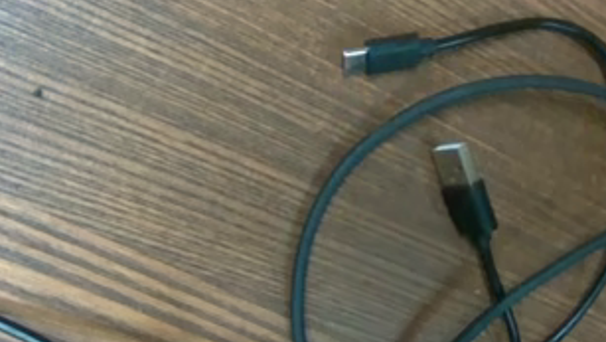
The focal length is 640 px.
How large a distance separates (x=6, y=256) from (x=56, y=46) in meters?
0.056

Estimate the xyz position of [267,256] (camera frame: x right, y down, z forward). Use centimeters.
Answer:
(-1.0, 2.5, 18.8)

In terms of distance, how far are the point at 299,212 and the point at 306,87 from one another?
3.6 cm

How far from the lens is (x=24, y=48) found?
0.166m

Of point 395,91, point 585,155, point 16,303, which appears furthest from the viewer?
point 585,155

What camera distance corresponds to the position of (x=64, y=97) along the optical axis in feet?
0.555

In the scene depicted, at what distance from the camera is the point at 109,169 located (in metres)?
0.174

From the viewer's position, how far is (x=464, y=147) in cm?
19.6

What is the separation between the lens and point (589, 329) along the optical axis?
0.222m

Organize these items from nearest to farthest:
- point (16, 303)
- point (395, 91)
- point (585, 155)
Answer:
point (16, 303)
point (395, 91)
point (585, 155)

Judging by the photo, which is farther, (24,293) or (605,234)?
(605,234)

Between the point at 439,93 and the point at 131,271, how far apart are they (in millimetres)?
104

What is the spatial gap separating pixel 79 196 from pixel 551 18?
0.153 meters

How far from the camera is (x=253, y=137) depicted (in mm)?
183

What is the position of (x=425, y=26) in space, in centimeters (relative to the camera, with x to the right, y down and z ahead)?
(3.7, -4.3, 19.4)

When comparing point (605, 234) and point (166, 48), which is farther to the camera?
point (605, 234)

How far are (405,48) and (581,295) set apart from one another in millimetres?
110

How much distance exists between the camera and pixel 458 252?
0.672ft

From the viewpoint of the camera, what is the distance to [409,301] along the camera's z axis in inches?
7.95

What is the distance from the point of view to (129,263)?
0.583ft

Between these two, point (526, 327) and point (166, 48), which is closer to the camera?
point (166, 48)

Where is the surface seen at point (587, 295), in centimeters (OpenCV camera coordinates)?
(10.0, 4.4, 21.9)

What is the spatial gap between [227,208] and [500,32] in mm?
100
